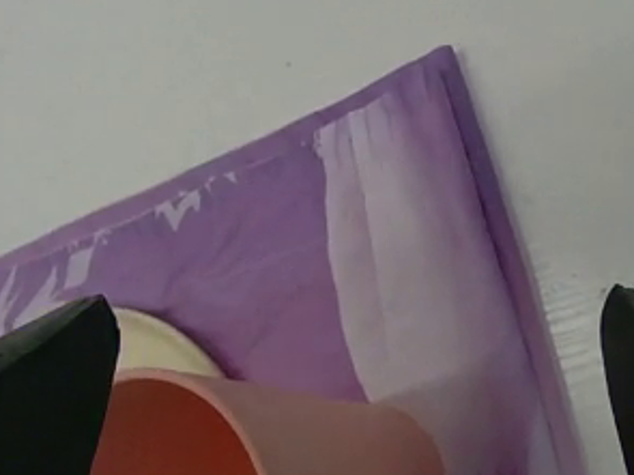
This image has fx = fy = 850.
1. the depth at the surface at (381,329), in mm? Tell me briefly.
About 330 mm.
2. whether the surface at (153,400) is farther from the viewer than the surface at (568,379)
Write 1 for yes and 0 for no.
0
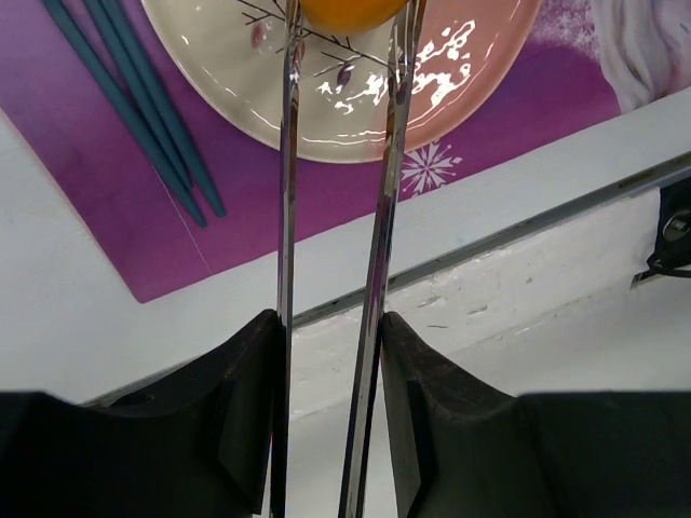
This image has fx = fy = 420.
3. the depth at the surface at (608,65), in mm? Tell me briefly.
About 266 mm.
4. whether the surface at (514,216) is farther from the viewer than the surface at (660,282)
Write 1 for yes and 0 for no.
0
